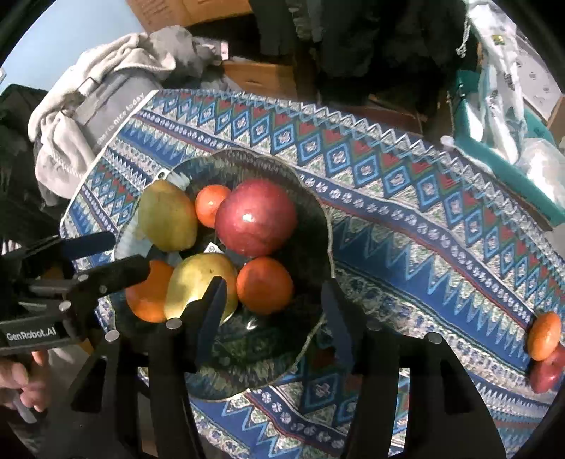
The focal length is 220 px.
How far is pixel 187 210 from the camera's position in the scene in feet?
0.68

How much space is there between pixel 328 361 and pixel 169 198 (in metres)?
0.20

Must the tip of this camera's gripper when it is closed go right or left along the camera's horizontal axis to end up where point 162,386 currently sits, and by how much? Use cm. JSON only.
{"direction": "left", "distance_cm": 3.3}

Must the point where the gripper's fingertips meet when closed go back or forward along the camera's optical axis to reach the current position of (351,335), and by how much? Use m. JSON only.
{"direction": "back", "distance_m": 0.058}

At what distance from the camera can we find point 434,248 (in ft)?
0.51

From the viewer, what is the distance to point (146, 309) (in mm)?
170

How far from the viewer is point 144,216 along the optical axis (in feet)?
0.64

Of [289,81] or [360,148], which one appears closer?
[360,148]

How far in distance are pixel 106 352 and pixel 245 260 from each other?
16.5 centimetres

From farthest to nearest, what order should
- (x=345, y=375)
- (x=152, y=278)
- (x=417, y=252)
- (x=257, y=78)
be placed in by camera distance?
(x=257, y=78), (x=152, y=278), (x=417, y=252), (x=345, y=375)

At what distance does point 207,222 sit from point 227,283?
75 mm

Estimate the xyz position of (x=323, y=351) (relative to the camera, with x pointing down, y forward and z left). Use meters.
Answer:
(0.101, 0.156, -0.041)

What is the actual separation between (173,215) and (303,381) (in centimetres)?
19.1

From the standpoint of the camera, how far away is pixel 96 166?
0.34 metres

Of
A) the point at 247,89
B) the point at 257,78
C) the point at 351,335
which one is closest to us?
the point at 351,335

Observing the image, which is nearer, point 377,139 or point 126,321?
point 126,321

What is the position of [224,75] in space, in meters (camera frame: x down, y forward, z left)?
(-0.604, 0.690, 0.194)

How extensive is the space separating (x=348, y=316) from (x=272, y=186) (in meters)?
0.12

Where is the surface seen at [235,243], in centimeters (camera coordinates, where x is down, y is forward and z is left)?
(1.2, 17.4, 3.0)

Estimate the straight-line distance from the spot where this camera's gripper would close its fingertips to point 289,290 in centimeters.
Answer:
4.1

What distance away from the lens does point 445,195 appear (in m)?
0.17

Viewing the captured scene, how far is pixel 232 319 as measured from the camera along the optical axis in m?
0.20

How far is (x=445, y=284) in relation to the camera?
0.15 meters

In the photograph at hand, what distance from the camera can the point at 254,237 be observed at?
0.17 metres

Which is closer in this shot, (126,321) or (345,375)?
(345,375)

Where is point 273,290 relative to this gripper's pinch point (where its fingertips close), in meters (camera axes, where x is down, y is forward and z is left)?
(0.011, 0.033, 0.001)

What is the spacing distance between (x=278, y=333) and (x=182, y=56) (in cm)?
74.5
